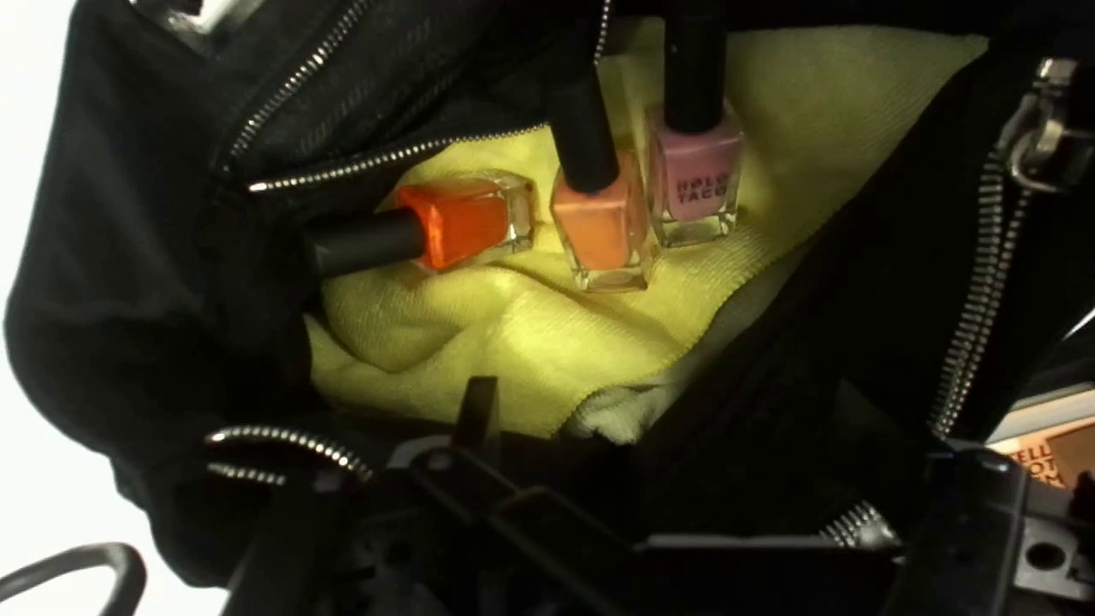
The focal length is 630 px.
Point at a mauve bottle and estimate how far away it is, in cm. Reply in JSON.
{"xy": [694, 129], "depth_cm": 19.0}
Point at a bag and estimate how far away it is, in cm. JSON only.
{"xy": [937, 293], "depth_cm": 15.0}
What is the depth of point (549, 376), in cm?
23.2
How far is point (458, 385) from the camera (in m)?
0.23
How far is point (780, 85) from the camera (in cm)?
19.4
